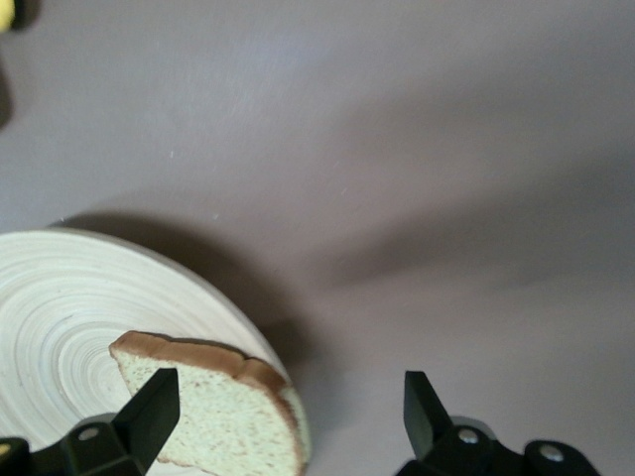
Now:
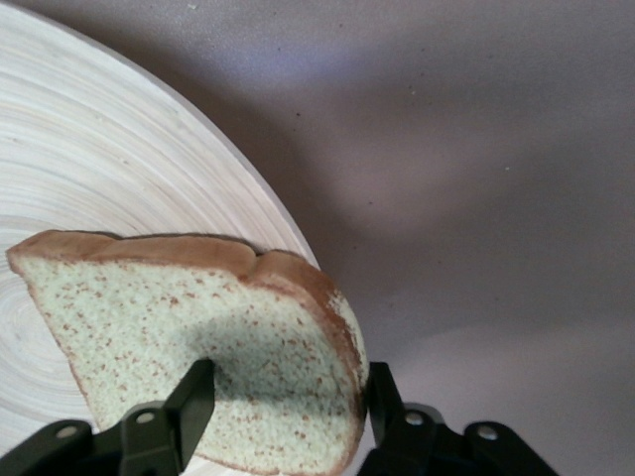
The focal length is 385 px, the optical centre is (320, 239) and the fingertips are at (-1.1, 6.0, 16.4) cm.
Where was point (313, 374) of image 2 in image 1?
[272, 430]
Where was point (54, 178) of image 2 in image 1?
[138, 307]
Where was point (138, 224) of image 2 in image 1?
[180, 333]
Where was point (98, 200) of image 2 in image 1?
[160, 319]
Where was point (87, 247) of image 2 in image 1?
[151, 348]
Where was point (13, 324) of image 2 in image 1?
[107, 381]
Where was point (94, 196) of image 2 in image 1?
[158, 317]
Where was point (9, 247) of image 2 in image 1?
[110, 343]
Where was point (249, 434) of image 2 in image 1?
[242, 463]
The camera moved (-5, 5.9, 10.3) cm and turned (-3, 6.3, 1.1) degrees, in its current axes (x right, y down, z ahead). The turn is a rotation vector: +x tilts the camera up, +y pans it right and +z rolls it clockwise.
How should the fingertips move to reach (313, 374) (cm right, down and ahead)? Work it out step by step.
Match in image 1: (272, 430)
Lens distortion: small
With the camera's turn undone = (272, 430) rotated by (3, -6.3, -1.1) degrees = (233, 410)
Disparity in x = 233 − 313 = -80 px
Pixels from centre = 233 − 320 = -87 px
Depth = (focal length × move right − pixels from centre × move ahead) ÷ disparity = (385 × (-5) − (-87) × 10.3) ÷ (-80) = (-1925 − (-896.1)) ÷ (-80) = -1028.9 ÷ (-80) = 12.9 cm
Right of the camera = (x − centre x) × depth ÷ focal length = (313 − 320) × 12.9 ÷ 385 = -0.2 cm
Down from the camera = (y − centre y) × depth ÷ focal length = (374 − 239) × 12.9 ÷ 385 = 4.5 cm
From the fingertips = (right, down, depth) − fingertips = (-0.2, 4.5, 12.9) − (-1.1, 6.0, 16.4) = (0.9, -1.5, -3.5) cm
Is that point where the fingertips would close? no
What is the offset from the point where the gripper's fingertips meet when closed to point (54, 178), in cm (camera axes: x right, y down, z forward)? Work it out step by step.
Match in image 1: (138, 307)
Lens distortion: small
With the camera's turn undone = (138, 307) rotated by (3, -6.3, -1.1) degrees = (86, 294)
Disparity in y = 294 − 178 = 116 px
Pixels from centre = 294 − 239 = 55 px
Depth = (focal length × move down − pixels from centre × move ahead) ÷ disparity = (385 × 5.9 − 55 × 10.3) ÷ 116 = (2271.5 − 566.5) ÷ 116 = 1705 ÷ 116 = 14.7 cm
Right of the camera = (x − centre x) × depth ÷ focal length = (54 − 320) × 14.7 ÷ 385 = -10.2 cm
Down from the camera = (y − centre y) × depth ÷ focal length = (178 − 239) × 14.7 ÷ 385 = -2.3 cm
From the fingertips = (right, down, depth) − fingertips = (-10.2, -2.3, 14.7) − (-1.1, 6.0, 16.4) = (-9.1, -8.3, -1.7) cm
Is that point where the fingertips would close? no
